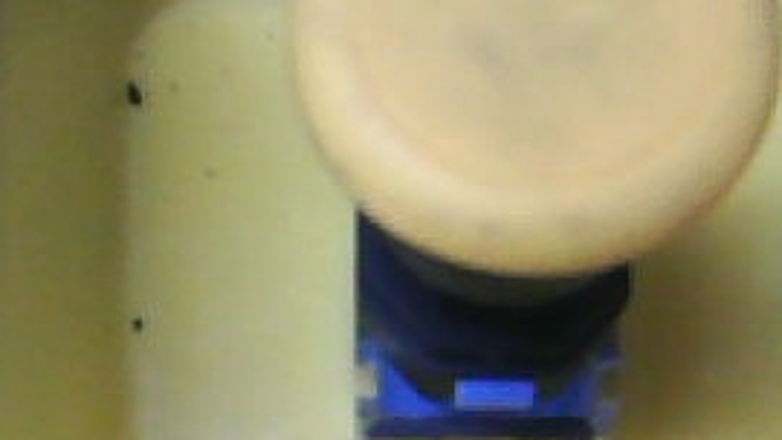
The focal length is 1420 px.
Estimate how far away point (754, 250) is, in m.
0.19
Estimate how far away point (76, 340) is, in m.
0.17
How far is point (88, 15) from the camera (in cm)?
17.9
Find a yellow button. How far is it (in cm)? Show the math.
Pixel: (540, 21)
Opposite edges: (296, 43), (777, 43)
Size in pixels = 777 - 296 = 481 px
Real size ≈ 3.7 cm
Distance from the camera = focal length * real size / size in pixels = 1420 * 3.7 / 481 = 10.9 cm
